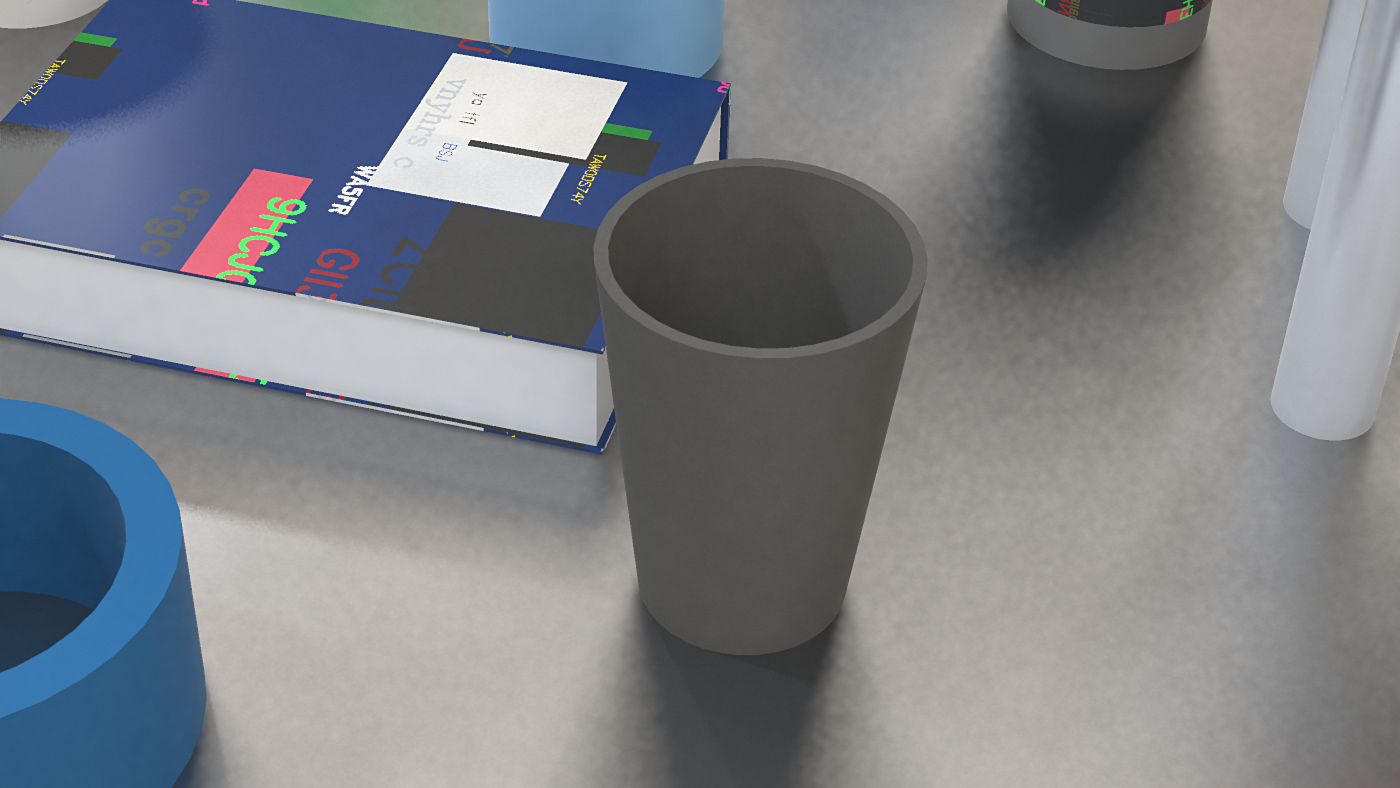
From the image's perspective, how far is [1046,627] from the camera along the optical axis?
1.762ft

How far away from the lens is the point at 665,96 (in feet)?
2.11

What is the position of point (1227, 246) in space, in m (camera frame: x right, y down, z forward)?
(0.145, -0.041, 0.652)

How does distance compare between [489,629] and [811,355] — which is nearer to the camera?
[811,355]

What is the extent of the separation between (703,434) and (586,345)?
0.09 m

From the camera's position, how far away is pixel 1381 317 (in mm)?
566

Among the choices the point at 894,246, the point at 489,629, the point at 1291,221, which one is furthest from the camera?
the point at 1291,221

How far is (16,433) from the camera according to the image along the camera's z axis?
0.51m

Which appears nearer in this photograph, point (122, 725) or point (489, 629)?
point (122, 725)

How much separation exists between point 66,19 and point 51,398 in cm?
18.1

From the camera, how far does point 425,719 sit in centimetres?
51.0

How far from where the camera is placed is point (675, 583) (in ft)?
1.70

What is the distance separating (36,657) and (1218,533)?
0.898ft

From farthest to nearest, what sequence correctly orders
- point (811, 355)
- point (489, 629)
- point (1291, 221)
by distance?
point (1291, 221) → point (489, 629) → point (811, 355)

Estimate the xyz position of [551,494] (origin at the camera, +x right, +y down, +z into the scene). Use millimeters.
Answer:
(-36, 24, 566)

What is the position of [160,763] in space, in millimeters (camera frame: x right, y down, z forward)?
(-111, 76, 486)

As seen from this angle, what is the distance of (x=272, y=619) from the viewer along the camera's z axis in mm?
532

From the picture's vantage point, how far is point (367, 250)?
1.918ft

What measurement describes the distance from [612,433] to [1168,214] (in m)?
0.18

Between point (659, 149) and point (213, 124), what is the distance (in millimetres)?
118

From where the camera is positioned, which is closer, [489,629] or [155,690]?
[155,690]

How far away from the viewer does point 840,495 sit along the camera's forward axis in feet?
1.64

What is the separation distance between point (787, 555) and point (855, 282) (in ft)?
0.20
